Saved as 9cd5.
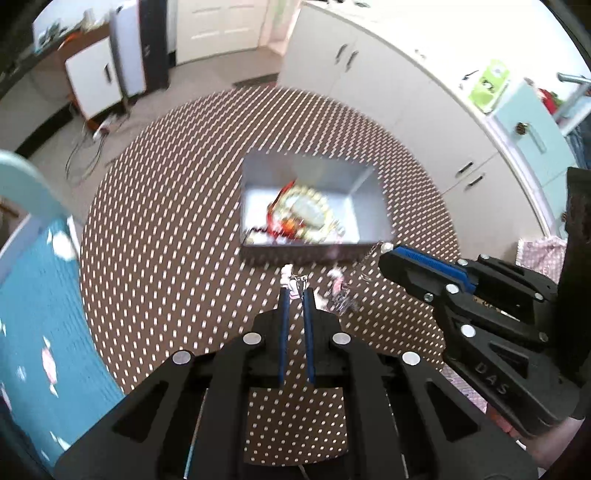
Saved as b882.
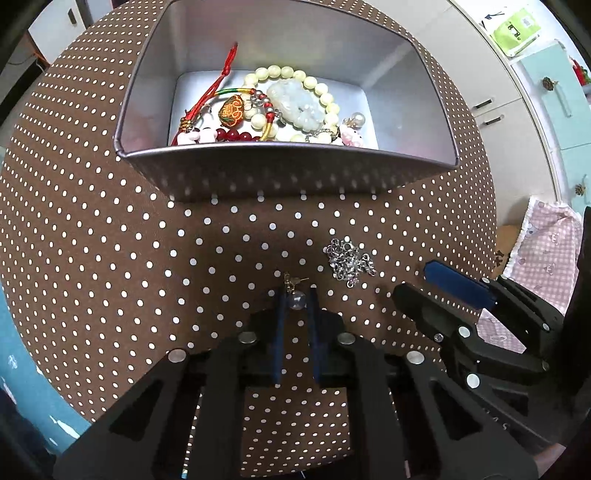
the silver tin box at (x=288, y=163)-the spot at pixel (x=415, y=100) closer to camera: silver tin box at (x=288, y=163)
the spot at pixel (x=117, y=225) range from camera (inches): 5
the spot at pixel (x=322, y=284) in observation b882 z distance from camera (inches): 7
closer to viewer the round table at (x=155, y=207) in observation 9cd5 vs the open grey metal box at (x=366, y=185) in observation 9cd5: round table
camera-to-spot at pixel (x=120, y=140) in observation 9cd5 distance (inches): 39
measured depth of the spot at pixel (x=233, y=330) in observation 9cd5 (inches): 9
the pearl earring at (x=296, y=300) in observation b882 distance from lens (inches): 5
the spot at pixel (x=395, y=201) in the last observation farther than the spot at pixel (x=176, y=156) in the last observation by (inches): 5
